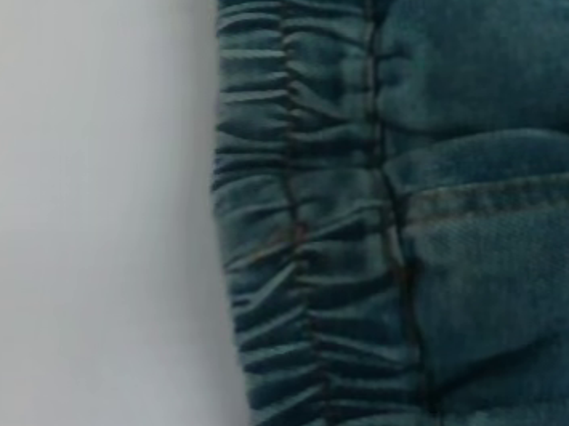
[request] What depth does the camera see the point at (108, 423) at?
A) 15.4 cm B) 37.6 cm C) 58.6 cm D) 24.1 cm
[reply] D
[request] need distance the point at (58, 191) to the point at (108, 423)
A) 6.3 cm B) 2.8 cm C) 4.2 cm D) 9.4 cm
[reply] A
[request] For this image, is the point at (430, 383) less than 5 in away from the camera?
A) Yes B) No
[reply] B
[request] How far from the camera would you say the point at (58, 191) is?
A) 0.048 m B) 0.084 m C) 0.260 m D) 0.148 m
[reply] C
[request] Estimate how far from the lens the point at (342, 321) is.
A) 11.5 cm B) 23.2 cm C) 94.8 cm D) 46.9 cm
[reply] B
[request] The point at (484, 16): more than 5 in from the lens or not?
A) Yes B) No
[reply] A
